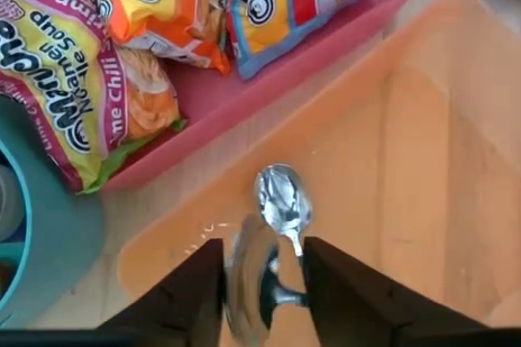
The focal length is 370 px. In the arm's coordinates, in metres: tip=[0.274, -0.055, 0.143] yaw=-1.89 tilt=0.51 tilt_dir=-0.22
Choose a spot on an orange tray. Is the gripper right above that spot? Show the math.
Orange tray: at (449, 171)
Where the gripper would land: (253, 245)
Gap right in the image ≈ 0.133 m
Gap up in the image ≈ 0.050 m
Image right, in the arm's axes = (cos(yaw), sin(yaw)) = (cos(-1.89), sin(-1.89)) = (-0.314, -0.949)
Image up, in the arm's axes = (-sin(yaw), cos(yaw)) = (0.949, -0.314)
Move = gap right · image right + gap up · image up = 0.133 · (-0.314, -0.949) + 0.050 · (0.949, -0.314) = (0.006, -0.142) m
New position = tip + move = (0.274, -0.055) + (0.006, -0.142) = (0.280, -0.197) m
Distance to move = √(0.006² + (-0.142)²) = 0.142 m
Lined up (within 0.02 m)? 0.142 ≥ 0.02, so no
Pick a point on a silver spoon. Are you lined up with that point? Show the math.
Silver spoon: at (277, 209)
Where the gripper would land: (253, 245)
Gap right in the image ≈ 0.016 m
Gap up in the image ≈ 0.024 m
Image right, in the arm's axes = (cos(yaw), sin(yaw)) = (cos(-1.89), sin(-1.89)) = (-0.314, -0.949)
Image up, in the arm's axes = (-sin(yaw), cos(yaw)) = (0.949, -0.314)
Move = gap right · image right + gap up · image up = 0.016 · (-0.314, -0.949) + 0.024 · (0.949, -0.314) = (0.018, -0.023) m
New position = tip + move = (0.274, -0.055) + (0.018, -0.023) = (0.292, -0.078) m
Distance to move = √(0.018² + (-0.023)²) = 0.029 m
Lined up (within 0.02 m)? 0.029 ≥ 0.02, so no
